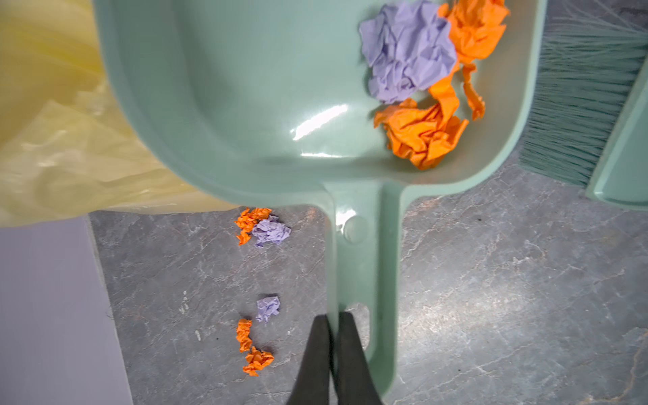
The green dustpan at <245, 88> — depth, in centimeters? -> 9.6
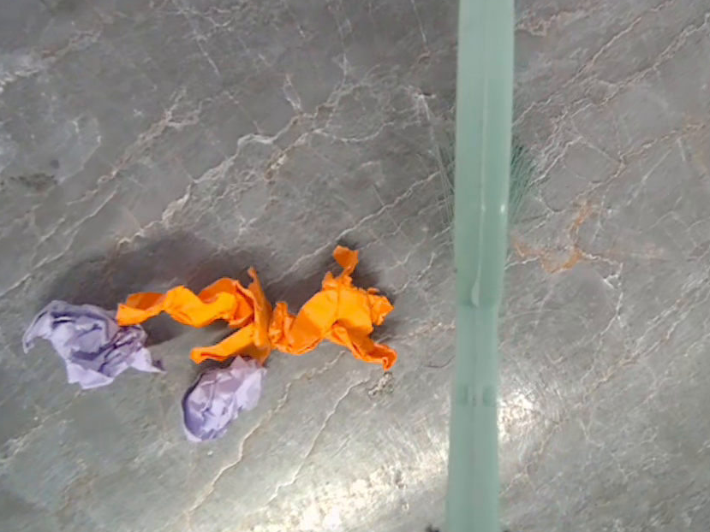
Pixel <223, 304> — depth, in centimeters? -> 21.4
